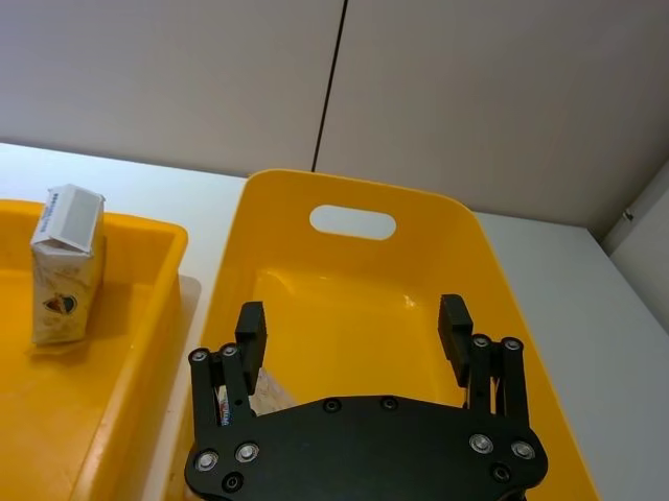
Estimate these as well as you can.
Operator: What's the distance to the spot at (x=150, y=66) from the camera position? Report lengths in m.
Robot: 0.431 m
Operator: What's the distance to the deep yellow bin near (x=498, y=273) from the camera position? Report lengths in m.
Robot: 0.308 m
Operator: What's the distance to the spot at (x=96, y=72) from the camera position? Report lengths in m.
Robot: 0.432 m
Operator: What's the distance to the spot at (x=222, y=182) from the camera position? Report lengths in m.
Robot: 0.511 m
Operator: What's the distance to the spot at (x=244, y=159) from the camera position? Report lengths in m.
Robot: 0.522 m
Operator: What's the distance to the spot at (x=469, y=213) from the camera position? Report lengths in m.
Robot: 0.361 m
